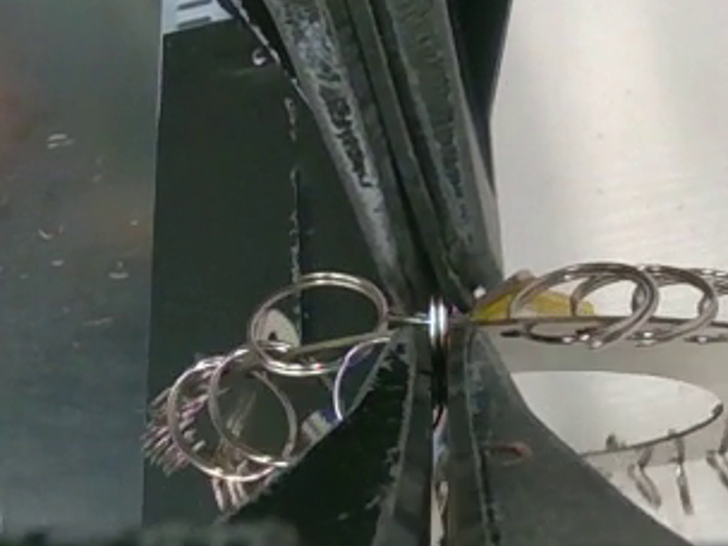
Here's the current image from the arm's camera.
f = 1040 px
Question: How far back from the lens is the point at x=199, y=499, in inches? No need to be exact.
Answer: 16 inches.

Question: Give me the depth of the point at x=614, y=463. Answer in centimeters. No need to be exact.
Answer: 36 centimeters.

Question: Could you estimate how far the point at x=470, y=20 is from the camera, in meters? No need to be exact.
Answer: 0.16 meters.

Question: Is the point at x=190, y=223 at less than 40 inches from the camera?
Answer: Yes.

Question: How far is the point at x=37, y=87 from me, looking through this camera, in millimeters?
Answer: 505 millimeters.

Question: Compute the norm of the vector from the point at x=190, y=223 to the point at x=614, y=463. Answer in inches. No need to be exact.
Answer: 8 inches.

